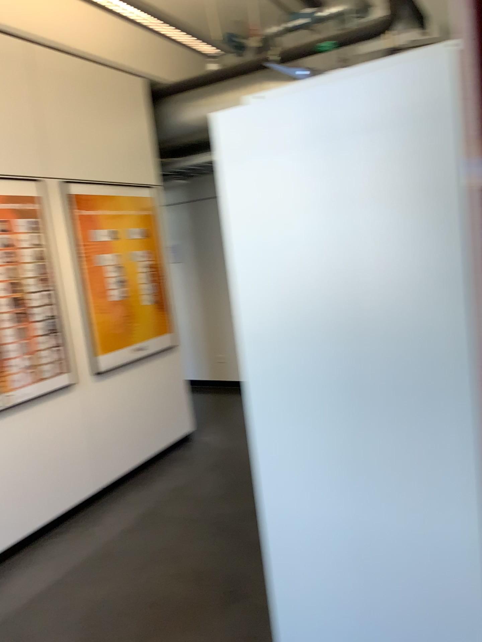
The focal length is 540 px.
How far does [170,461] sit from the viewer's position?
407cm

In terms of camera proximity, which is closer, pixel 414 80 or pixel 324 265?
pixel 414 80

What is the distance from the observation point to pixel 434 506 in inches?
43.3

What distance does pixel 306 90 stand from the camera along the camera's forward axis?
43.2 inches

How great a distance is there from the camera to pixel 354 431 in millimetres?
1156

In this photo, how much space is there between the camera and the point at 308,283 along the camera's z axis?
115 centimetres

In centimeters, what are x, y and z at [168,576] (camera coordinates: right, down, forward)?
(-36, 130, 266)

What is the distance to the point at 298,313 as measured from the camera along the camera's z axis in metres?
1.18

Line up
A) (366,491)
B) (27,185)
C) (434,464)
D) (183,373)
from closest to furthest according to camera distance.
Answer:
(434,464)
(366,491)
(27,185)
(183,373)

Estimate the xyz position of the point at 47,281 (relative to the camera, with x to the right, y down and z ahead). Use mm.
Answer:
(-1155, -199, 3221)

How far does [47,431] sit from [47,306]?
754mm

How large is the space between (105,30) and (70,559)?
3346mm

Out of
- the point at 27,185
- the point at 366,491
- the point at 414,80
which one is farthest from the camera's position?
the point at 27,185

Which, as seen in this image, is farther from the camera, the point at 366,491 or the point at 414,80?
the point at 366,491

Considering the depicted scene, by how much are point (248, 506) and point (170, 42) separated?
11.4 ft

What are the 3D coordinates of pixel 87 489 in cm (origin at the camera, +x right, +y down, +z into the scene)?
(-99, 114, 349)

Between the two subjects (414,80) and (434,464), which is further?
(434,464)

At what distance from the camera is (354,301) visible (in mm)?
1110

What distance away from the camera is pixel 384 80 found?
102cm

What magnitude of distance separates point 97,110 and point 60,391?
75.3 inches

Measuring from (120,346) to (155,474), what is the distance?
968 mm

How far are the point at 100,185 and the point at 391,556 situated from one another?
3.12 meters

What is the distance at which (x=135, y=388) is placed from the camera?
154 inches
